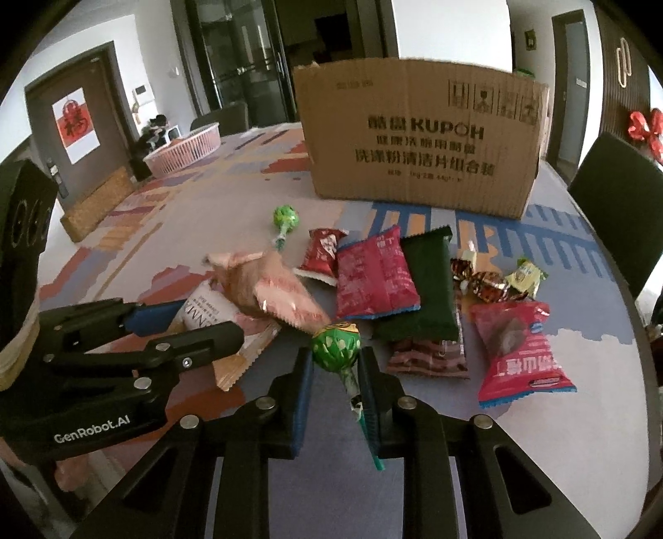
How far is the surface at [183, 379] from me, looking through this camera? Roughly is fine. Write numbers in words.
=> fifteen centimetres
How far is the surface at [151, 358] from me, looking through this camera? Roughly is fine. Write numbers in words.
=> eight centimetres
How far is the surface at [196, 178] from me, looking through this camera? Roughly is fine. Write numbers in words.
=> forty-four centimetres
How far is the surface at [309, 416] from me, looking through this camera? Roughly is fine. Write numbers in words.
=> thirteen centimetres
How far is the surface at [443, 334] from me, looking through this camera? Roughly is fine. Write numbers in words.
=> twelve centimetres
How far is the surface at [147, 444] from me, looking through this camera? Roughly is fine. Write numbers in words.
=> eleven centimetres
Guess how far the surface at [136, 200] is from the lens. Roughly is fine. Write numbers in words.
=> forty-seven centimetres
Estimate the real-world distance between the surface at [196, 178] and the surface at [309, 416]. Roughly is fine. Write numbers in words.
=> fifty-one centimetres
